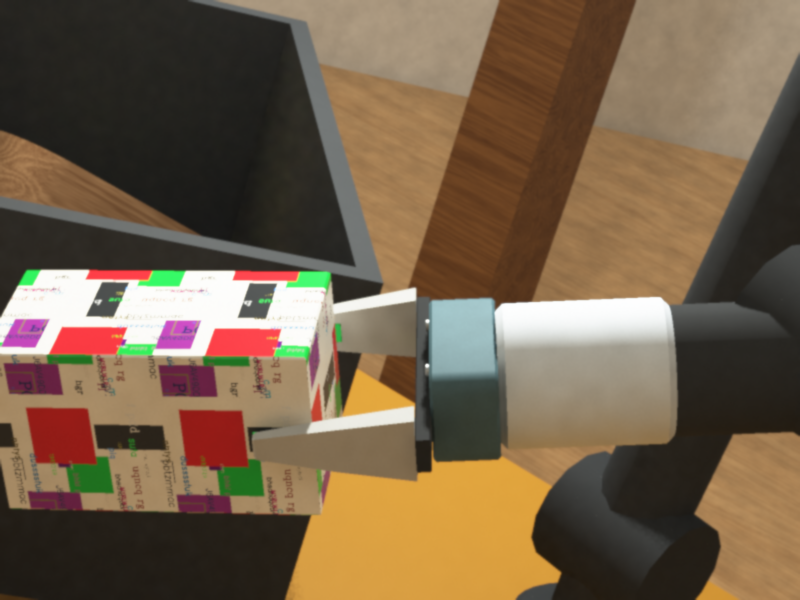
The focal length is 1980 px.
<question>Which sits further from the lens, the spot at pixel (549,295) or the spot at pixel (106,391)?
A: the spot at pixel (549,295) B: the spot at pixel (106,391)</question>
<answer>A: the spot at pixel (549,295)</answer>
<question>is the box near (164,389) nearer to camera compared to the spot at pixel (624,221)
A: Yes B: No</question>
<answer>A: Yes</answer>
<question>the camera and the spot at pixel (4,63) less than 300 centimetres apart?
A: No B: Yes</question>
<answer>B: Yes</answer>
